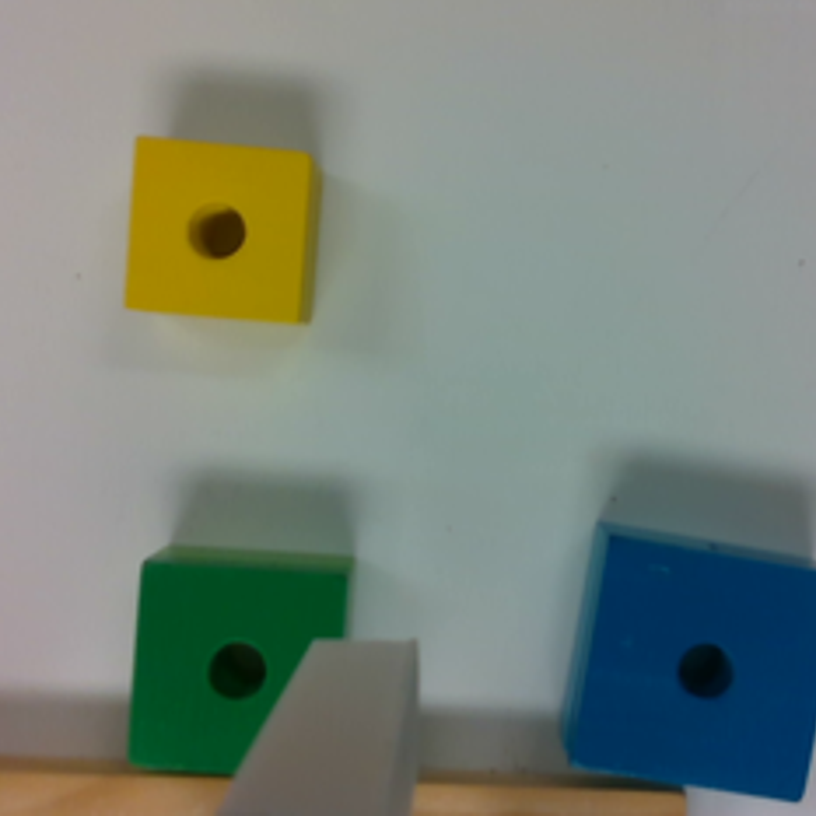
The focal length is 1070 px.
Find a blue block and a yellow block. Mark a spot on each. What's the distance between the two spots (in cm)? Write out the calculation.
Blue block: pixel (705, 635), depth ≈ 31.5 cm
Yellow block: pixel (222, 211), depth ≈ 32.5 cm
Offset in the image plane ≈ 19.1 cm
Depth offset = 32.5 - 31.5 = 1.0 cm
Distance = √(offset in the image plane² + depth offset²) = √(19.1² + 1.0²) = 19.1 cm
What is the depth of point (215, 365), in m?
0.34
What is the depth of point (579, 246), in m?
0.34
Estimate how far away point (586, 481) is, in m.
0.34
